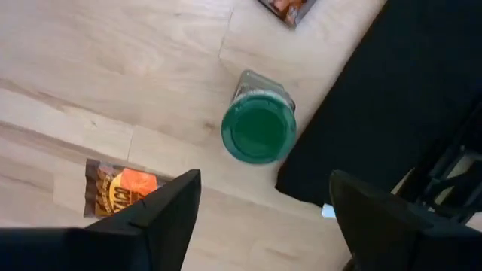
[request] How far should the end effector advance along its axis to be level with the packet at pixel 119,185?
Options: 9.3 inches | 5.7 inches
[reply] 5.7 inches
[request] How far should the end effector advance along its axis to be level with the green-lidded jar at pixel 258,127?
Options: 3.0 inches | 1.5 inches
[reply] 1.5 inches
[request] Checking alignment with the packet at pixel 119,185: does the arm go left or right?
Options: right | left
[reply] left
